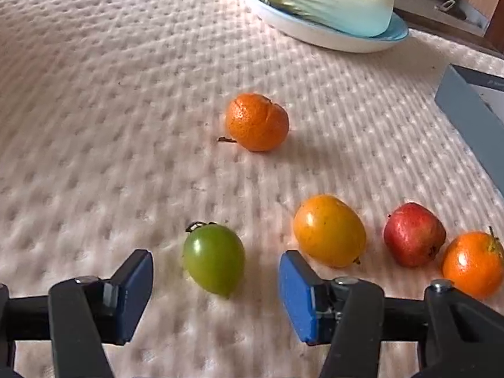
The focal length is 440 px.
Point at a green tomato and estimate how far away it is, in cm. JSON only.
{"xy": [213, 258], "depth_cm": 18.4}
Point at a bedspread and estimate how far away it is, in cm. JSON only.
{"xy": [43, 120], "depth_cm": 26.4}
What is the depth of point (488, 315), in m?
0.075
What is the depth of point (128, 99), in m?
0.299
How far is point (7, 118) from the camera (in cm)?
25.8
